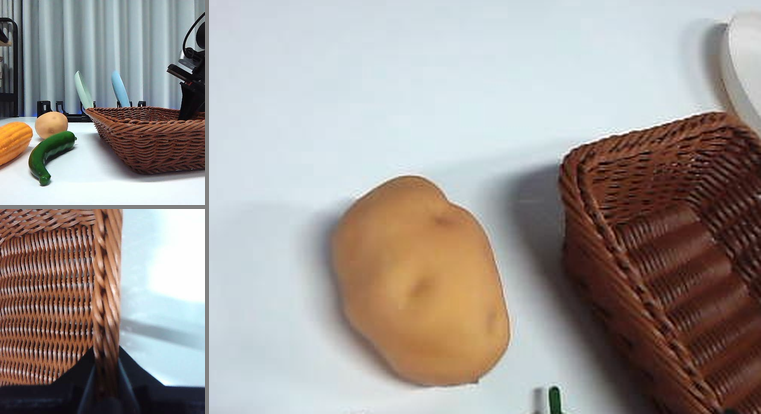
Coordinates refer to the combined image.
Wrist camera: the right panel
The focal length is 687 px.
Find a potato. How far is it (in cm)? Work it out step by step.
Position in the image: (422, 279)
Edge pixels: (387, 181), (448, 385)
Span in pixels = sqrt((448 - 387)^2 + (385 - 181)^2) = 213 px
Real span: about 9.0 cm
Distance from the camera = focal length * real span / span in pixels = 687 * 9.0 / 213 = 29.0 cm
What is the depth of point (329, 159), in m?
0.348
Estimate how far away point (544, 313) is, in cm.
37.5
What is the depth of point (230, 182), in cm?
31.3
